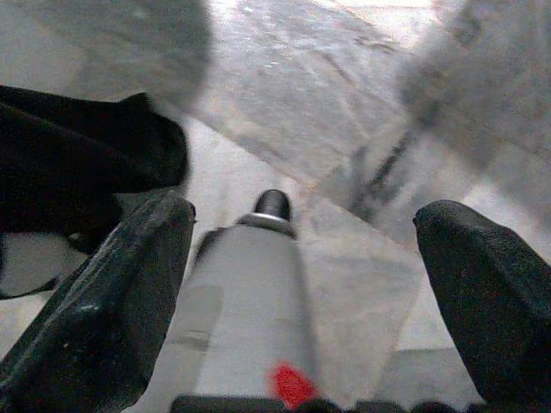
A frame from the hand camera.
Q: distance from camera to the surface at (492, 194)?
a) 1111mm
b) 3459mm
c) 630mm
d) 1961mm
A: c)
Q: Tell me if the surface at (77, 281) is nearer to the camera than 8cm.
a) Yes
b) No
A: a)
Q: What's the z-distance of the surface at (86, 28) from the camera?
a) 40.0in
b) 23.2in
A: b)
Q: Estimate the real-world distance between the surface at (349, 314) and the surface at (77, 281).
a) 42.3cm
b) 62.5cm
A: b)
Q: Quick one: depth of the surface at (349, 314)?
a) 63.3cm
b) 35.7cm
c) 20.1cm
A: a)
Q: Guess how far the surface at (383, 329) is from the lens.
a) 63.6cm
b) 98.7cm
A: a)
